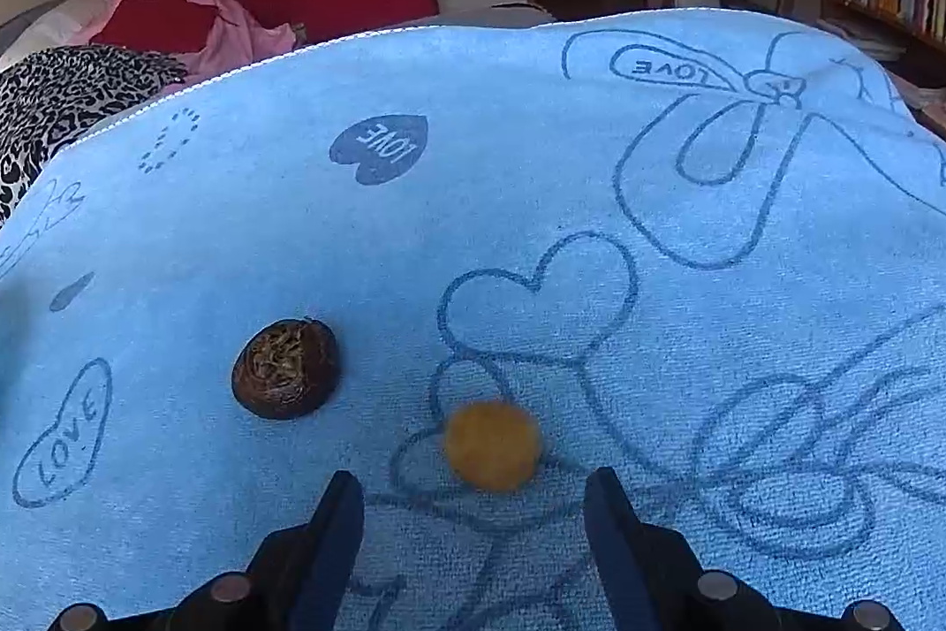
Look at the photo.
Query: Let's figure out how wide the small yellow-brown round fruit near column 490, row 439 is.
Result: 2.7 cm
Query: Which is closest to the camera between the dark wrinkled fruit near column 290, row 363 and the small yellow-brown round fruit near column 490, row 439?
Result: The small yellow-brown round fruit
